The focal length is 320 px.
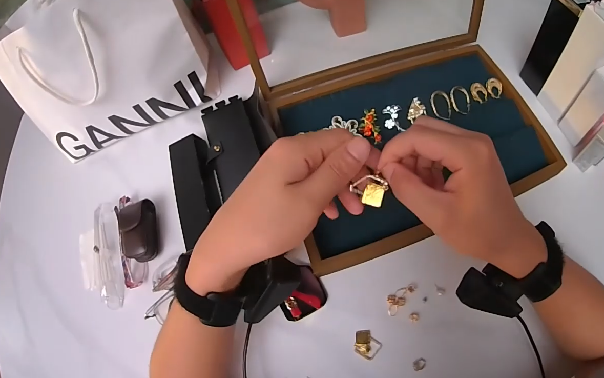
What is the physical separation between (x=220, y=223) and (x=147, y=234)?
23.8cm

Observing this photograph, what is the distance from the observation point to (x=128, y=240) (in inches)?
15.03

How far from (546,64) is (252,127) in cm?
44.7

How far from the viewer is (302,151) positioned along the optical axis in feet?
0.678

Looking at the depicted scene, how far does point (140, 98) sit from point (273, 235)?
0.356 m

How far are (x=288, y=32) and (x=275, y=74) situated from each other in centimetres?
10.8

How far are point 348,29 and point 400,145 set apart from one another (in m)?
0.379

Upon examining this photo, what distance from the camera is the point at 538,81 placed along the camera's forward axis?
1.211 ft

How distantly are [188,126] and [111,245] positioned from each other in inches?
9.02

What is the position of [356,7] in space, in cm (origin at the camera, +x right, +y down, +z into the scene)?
(8.6, -30.1, 45.8)

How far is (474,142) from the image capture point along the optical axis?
0.182 m

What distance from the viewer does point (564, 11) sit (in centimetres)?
25.0

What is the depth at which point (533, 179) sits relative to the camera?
0.333m

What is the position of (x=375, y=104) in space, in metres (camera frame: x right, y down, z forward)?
(0.098, -0.114, 0.407)

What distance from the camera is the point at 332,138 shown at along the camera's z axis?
22.1cm

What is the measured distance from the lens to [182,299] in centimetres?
21.3

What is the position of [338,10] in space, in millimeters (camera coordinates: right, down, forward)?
(55, -296, 463)

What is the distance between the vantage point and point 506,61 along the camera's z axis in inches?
16.73
